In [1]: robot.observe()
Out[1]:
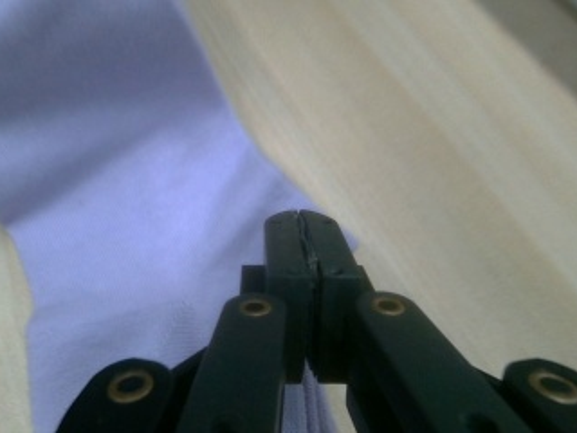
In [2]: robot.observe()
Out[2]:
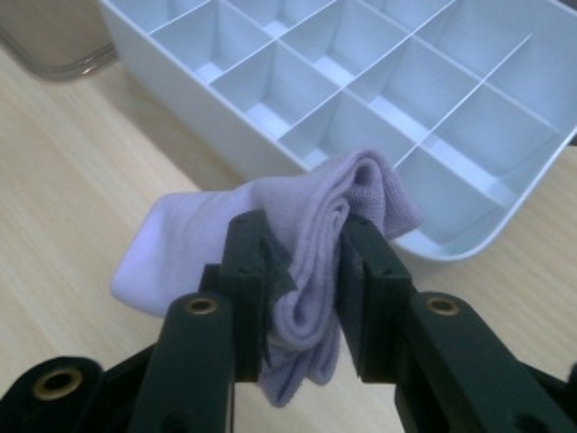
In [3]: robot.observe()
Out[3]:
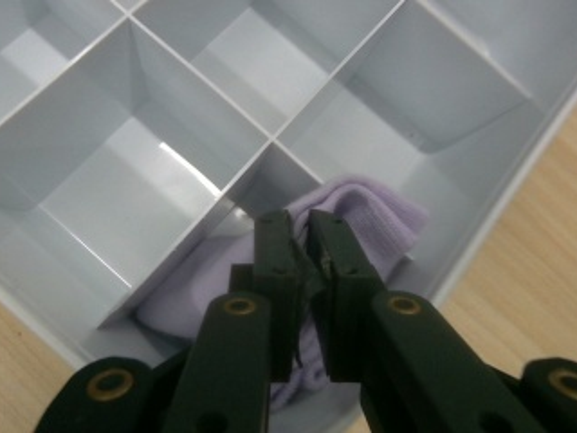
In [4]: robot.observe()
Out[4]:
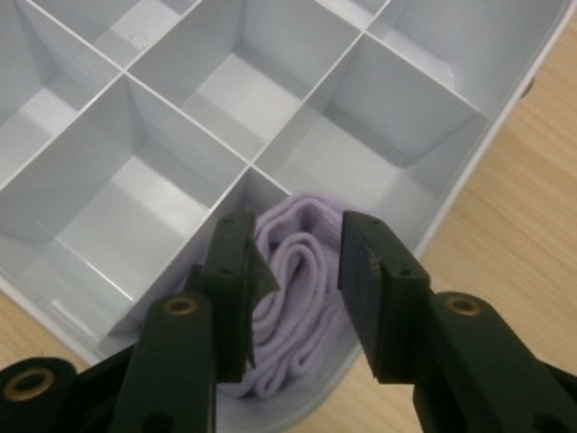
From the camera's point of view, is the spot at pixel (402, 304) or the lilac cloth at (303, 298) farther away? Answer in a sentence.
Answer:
The lilac cloth at (303, 298) is the farther one.
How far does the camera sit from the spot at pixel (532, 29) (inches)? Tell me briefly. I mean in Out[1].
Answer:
6.5 inches from the camera.
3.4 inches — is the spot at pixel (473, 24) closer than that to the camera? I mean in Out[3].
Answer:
Nope
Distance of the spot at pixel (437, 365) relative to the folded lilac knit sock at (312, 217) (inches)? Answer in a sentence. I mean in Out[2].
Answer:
I'd say 1.6 inches.
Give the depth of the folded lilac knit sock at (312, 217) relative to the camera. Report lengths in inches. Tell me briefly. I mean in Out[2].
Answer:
Maybe 3.5 inches.
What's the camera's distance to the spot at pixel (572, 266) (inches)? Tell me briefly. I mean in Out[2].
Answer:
Looks like 11.4 inches.
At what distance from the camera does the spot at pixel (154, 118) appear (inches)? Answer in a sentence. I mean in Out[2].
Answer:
It's roughly 11.9 inches from the lens.
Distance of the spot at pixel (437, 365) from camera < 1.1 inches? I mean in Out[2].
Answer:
Nope
